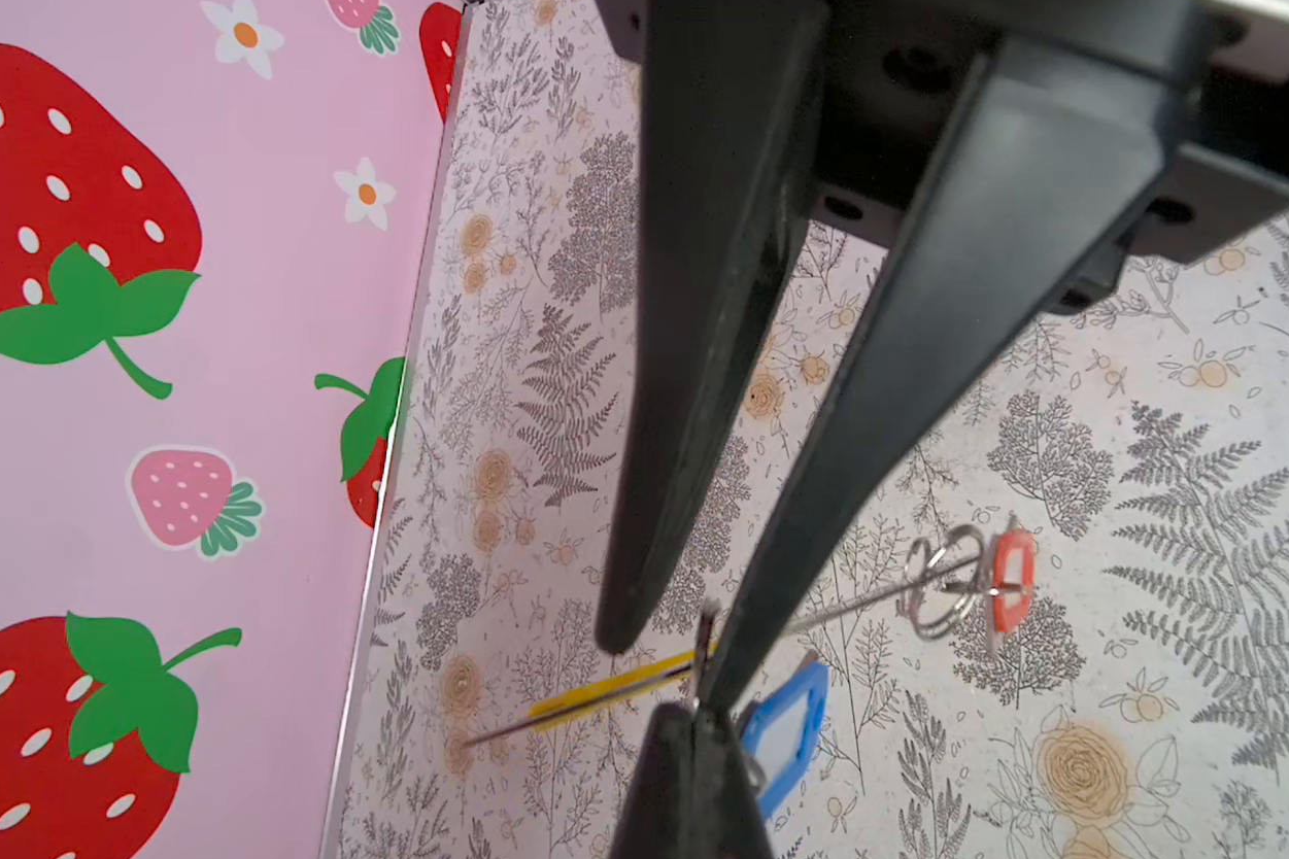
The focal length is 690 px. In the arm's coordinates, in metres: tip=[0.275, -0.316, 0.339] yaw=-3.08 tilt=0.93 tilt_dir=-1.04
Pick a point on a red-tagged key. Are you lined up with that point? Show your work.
Red-tagged key: pixel (1010, 572)
Spot straight below the gripper: (1009, 634)
Error right in the picture ≈ 0.005 m
Error up in the picture ≈ 0.029 m
Picture right, in the arm's axes = (cos(yaw), sin(yaw)) = (cos(-3.08), sin(-3.08)) = (-0.998, -0.062)
Picture up, in the arm's axes = (-sin(yaw), cos(yaw)) = (0.062, -0.998)
Move = error right * picture right + error up * picture up = 0.005 * (-0.998, -0.062) + 0.029 * (0.062, -0.998) = (-0.003, -0.029) m
New position = tip + move = (0.275, -0.316) + (-0.003, -0.029) = (0.272, -0.345) m
Distance to move = sqrt((-0.003)^2 + (-0.029)^2) = 0.029 m
Lined up (within 0.02 m)? 0.029 >= 0.02, so no
